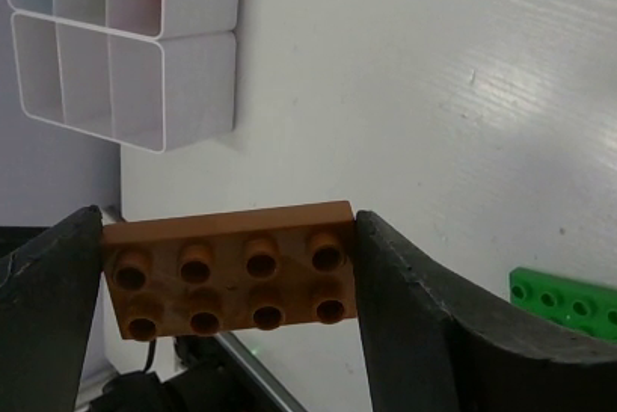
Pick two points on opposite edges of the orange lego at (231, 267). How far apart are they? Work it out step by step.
True size ≈ 3.1 cm
Edges: (226, 213), (237, 329)
Size in pixels = √((237 - 226)² + (329 - 213)²) = 117 px
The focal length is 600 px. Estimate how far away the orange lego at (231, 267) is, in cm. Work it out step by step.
Distance = focal length × true size / size in pixels = 600 × 3.1 / 117 = 15.9 cm
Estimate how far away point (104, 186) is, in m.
0.793
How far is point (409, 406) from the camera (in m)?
0.094
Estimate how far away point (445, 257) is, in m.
0.363
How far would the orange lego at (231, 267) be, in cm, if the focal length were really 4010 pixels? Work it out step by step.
Distance = focal length × true size / size in pixels = 4010 × 3.1 / 117 = 106.2 cm
